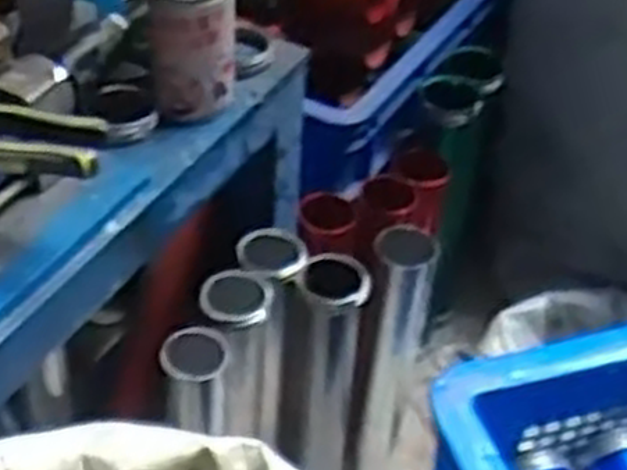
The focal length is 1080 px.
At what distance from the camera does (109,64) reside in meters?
0.790

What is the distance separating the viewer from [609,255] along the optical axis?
1.294 meters

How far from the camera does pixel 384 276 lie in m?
0.945

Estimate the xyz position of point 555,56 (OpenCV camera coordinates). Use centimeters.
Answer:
(24.9, -18.8, 121.4)

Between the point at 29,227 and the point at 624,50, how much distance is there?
69.4cm

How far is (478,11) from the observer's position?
3.758 feet

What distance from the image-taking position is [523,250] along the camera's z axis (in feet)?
4.431

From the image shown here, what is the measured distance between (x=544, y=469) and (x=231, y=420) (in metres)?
0.317

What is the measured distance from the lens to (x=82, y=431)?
0.584 meters

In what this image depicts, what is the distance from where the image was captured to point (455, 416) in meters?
0.646

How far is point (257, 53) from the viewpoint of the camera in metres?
0.875

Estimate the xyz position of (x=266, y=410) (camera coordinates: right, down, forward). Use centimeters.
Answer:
(-4.5, 16.2, 99.7)

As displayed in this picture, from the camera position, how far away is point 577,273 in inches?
52.12

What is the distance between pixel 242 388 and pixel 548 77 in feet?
1.700

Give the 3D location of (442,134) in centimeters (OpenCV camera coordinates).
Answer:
(12.3, -9.9, 110.6)
